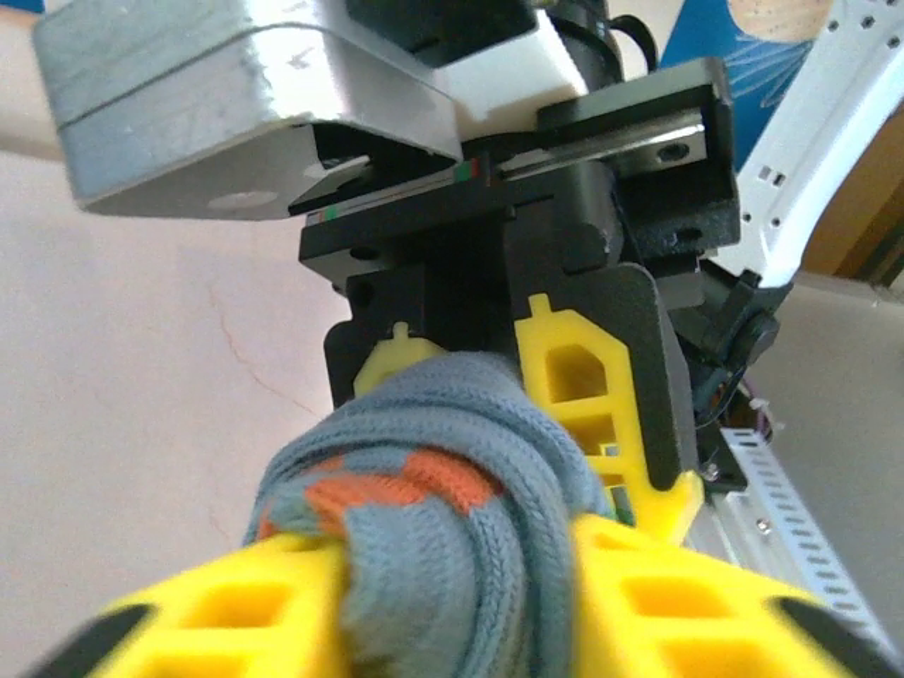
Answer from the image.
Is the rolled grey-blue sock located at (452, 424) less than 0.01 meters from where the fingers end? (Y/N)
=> N
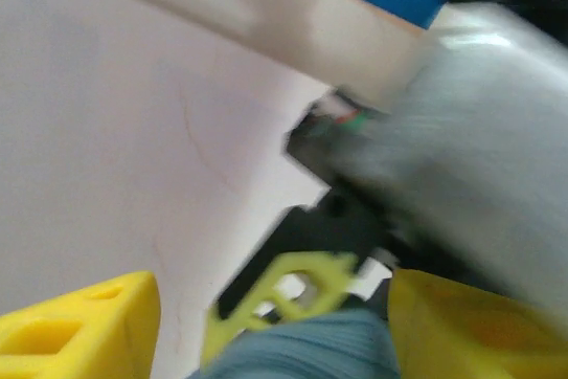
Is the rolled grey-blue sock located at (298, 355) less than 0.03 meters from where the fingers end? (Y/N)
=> Y
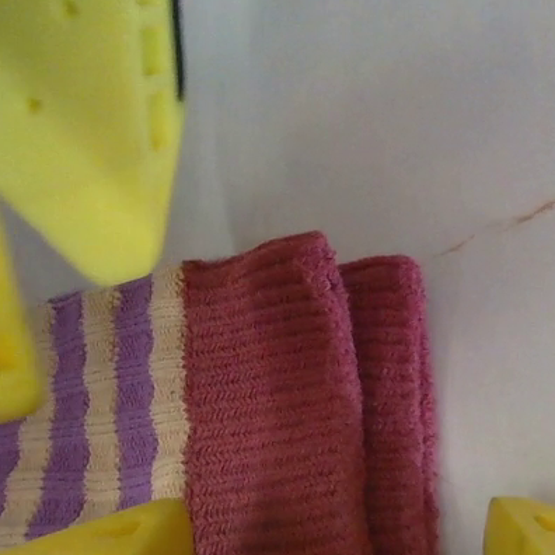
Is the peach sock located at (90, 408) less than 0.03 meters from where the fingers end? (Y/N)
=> N
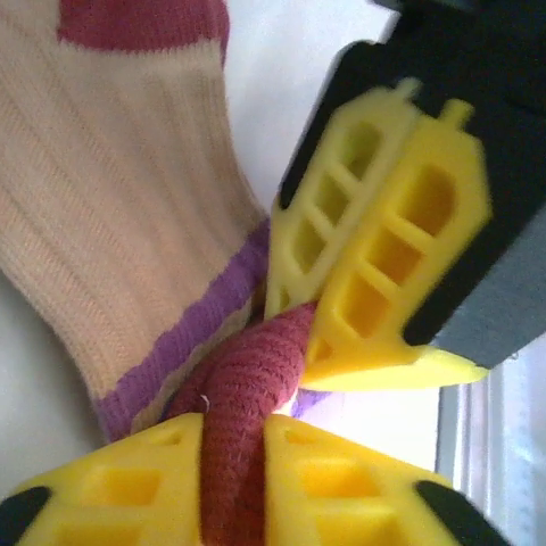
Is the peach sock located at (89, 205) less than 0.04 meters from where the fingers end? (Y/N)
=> N
